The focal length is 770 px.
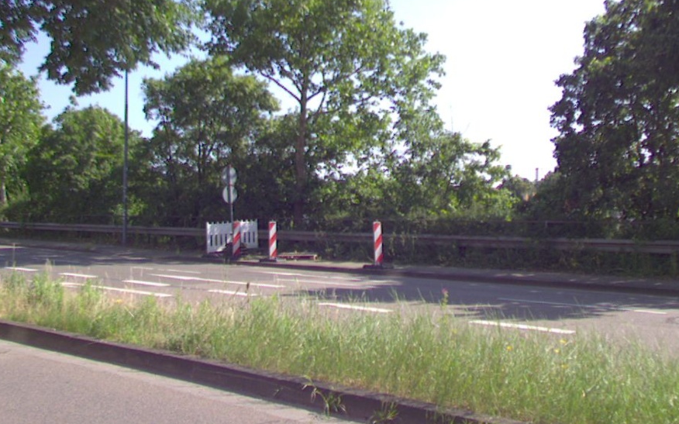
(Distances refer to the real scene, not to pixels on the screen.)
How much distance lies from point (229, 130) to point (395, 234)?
34.5ft

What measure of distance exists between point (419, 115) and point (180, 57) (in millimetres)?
13563

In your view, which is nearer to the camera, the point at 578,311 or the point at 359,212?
the point at 578,311

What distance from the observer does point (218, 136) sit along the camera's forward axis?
112 feet

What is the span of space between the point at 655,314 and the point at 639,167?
9297 millimetres

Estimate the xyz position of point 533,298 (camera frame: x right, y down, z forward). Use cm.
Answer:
(378, 163, 1500)

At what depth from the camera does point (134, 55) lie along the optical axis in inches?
605

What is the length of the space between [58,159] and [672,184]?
31.2 meters

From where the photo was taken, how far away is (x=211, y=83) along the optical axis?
31.7 metres

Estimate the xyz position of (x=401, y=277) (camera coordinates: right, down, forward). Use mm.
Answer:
(1560, 1593, 19525)

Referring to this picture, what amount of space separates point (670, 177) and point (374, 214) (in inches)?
354

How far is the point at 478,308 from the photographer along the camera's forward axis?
12499mm

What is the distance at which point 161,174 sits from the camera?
34.9 metres

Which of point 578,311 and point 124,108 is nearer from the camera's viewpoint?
point 578,311

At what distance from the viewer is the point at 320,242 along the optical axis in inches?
994

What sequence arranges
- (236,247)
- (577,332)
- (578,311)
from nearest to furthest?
(577,332) < (578,311) < (236,247)

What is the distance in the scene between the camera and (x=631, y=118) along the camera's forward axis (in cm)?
2378

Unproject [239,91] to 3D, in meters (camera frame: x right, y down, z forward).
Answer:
(-4.16, -4.91, 32.18)

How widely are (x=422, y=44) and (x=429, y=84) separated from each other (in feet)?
5.40

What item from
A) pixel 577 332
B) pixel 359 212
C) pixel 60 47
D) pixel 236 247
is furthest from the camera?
pixel 359 212

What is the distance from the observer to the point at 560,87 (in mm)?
21189

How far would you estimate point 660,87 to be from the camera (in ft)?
67.8

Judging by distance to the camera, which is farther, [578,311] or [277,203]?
[277,203]
